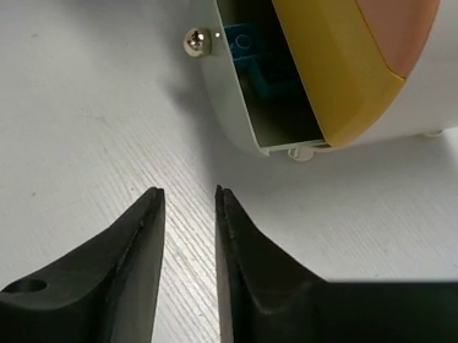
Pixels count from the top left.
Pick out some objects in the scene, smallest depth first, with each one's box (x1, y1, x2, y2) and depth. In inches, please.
blue plastic block: [249, 54, 302, 100]; 14.6 in
blue plastic block: [225, 23, 267, 71]; 15.0 in

